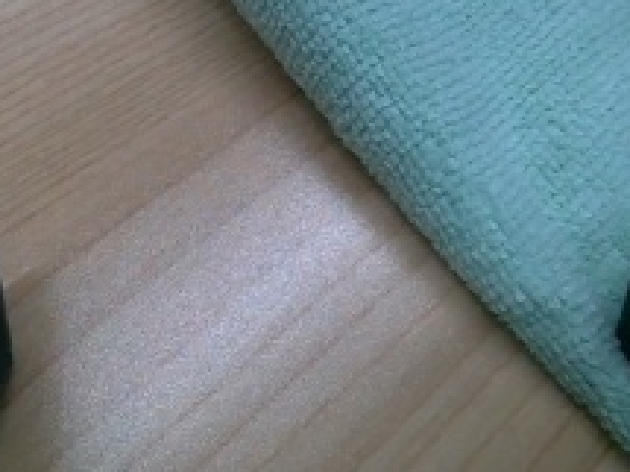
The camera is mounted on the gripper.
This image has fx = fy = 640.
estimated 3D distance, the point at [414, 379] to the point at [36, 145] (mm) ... 74
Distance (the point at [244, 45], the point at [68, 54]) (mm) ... 33
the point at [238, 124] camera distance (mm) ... 112
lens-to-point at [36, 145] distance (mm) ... 107
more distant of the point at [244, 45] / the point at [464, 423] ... point at [244, 45]
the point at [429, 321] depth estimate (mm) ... 101
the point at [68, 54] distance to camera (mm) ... 116
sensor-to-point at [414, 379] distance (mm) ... 97
